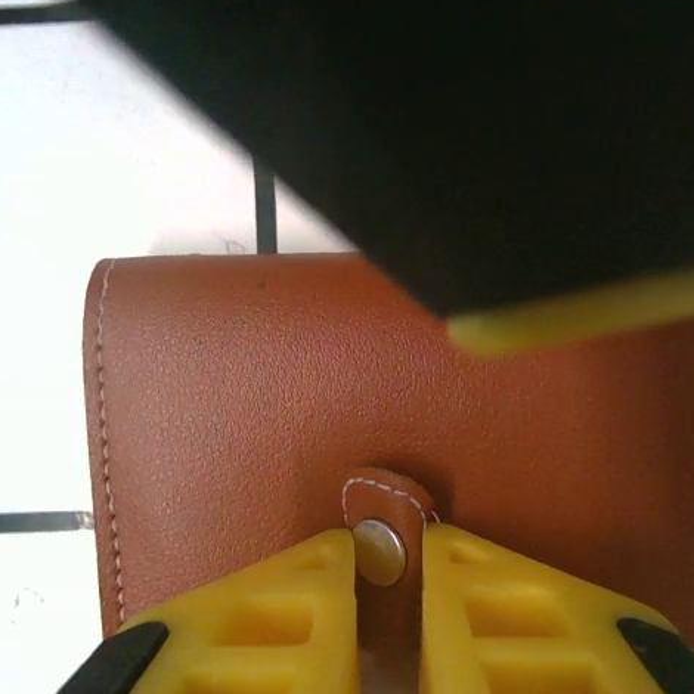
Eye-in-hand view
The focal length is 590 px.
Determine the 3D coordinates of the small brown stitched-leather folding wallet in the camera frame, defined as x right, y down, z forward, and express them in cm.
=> [-1.9, 0.5, 9.2]
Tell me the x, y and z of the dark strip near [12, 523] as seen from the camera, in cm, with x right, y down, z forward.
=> [-7.1, 3.5, 11.3]
